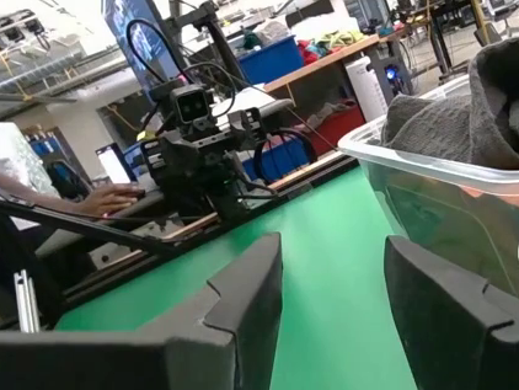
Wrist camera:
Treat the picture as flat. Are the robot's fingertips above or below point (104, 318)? The robot's fingertips appear above point (104, 318) in the picture.
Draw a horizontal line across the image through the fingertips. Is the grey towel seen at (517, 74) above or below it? The grey towel seen at (517, 74) appears above the fingertips in the image.
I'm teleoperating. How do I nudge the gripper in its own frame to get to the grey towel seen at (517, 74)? The gripper should go 13.0 cm to the right, 3.1 cm up and 16.1 cm forward.
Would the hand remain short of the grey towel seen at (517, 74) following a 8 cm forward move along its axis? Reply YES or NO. YES
